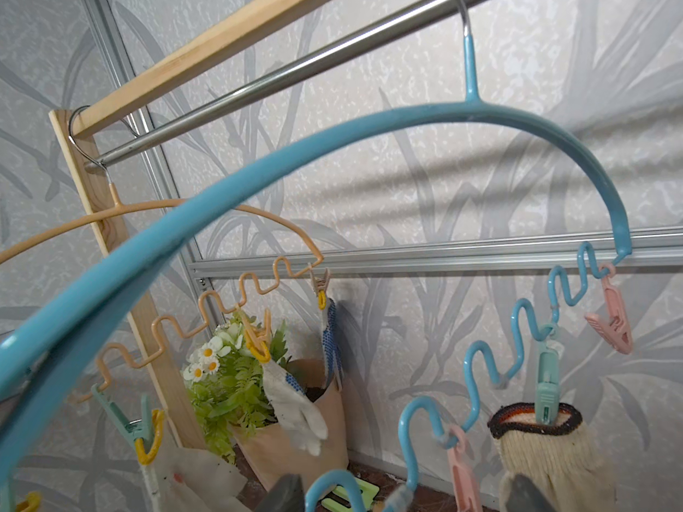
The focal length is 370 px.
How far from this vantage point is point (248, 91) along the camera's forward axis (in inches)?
8.91

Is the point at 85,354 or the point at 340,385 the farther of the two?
the point at 340,385

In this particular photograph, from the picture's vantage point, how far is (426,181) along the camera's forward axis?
483 millimetres

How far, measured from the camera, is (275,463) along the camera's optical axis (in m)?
0.604

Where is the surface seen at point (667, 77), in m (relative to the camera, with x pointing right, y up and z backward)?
(0.292, 0.150, -0.296)

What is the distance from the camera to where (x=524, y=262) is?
38.6 centimetres

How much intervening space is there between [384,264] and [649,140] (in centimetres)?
33.2

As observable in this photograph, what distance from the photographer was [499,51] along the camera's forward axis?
382 mm

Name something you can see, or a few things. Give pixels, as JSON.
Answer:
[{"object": "blue hanger", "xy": [284, 159]}]

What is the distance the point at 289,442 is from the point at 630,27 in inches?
25.43

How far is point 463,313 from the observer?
1.654 feet

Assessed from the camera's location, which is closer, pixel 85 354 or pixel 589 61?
pixel 85 354

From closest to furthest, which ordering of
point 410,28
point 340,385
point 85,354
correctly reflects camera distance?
point 85,354 → point 410,28 → point 340,385

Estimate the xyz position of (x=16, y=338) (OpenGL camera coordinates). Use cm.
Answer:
(-6.2, -1.5, -8.2)

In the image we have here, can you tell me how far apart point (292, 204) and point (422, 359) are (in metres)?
0.329

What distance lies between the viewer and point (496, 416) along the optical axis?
19.2cm

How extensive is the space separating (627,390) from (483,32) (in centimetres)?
41.8

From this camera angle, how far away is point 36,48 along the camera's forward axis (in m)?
0.740
